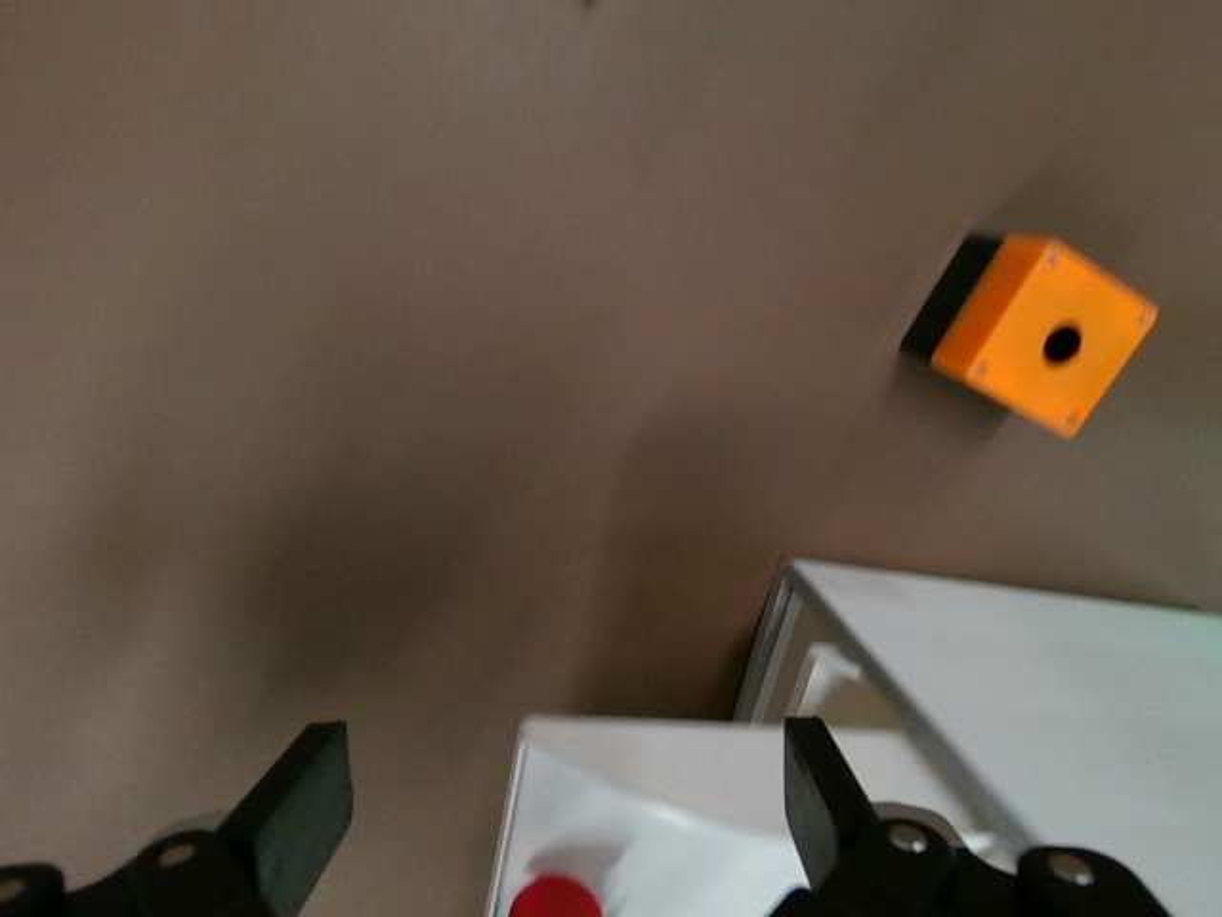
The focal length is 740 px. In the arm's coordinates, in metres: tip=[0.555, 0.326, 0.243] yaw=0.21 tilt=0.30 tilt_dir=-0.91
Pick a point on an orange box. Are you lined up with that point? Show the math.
Orange box: at (1041, 329)
Going straight down, the gripper lands at: (527, 400)
Offset right in the picture ≈ 0.248 m
Offset up in the picture ≈ 0.041 m
Picture right, in the arm's axes = (cos(yaw), sin(yaw)) = (cos(0.21), sin(0.21)) = (0.978, 0.208)
Picture up, in the arm's axes = (-sin(yaw), cos(yaw)) = (-0.208, 0.978)
Move = offset right × picture right + offset up × picture up = 0.248 × (0.978, 0.208) + 0.041 × (-0.208, 0.978) = (0.234, 0.092) m
Target = tip + move = (0.555, 0.326) + (0.234, 0.092) = (0.789, 0.418) m
Distance to move = √(0.234² + 0.092²) = 0.251 m
Lined up (within 0.02 m)? 0.251 ≥ 0.02, so no
